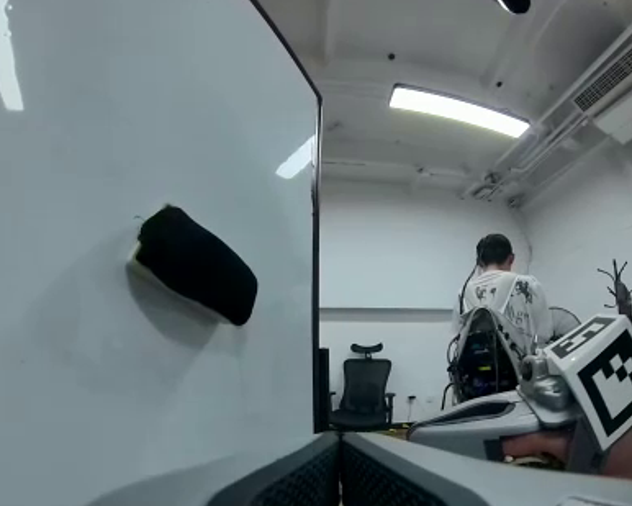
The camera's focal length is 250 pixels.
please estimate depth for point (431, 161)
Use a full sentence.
Point (431, 161) has a depth from the camera of 279.3 centimeters.
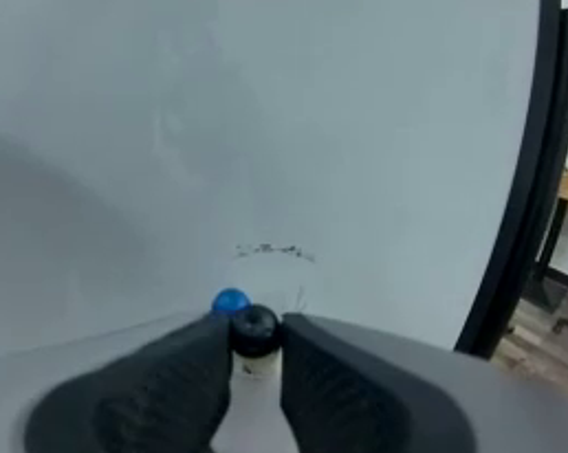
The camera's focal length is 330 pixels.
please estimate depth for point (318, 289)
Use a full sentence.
Point (318, 289) has a depth from the camera of 22.2 centimeters.
